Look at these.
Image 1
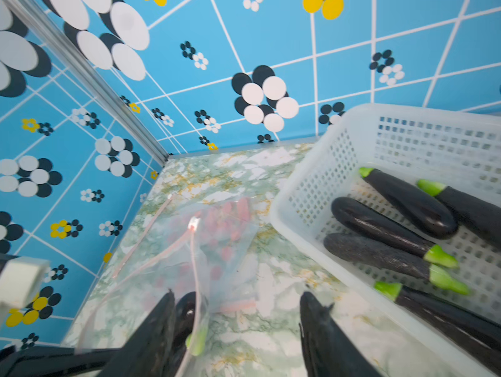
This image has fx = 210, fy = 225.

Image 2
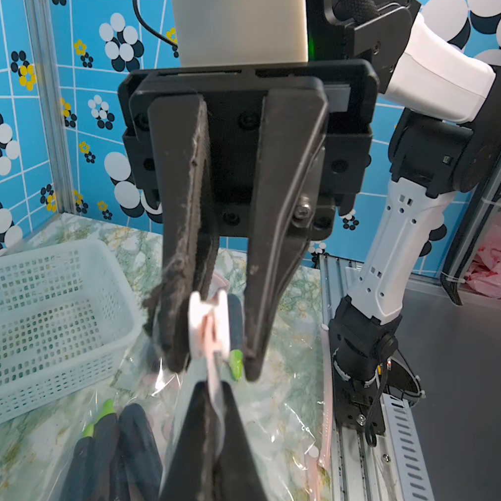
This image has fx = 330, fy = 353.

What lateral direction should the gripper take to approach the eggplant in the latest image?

Left.

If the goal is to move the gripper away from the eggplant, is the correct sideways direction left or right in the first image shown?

Left.

